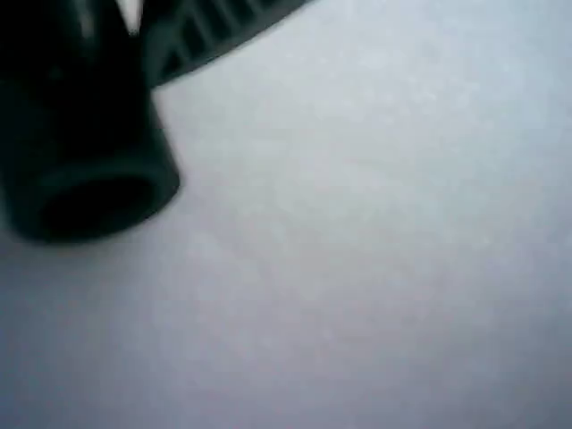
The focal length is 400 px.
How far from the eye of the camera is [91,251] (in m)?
0.139

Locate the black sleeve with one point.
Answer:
[85,171]

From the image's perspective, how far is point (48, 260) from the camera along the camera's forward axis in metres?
0.141

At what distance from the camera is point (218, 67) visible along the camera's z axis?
0.358 ft

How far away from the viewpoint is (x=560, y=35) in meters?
0.101

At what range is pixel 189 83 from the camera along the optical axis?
0.112 metres
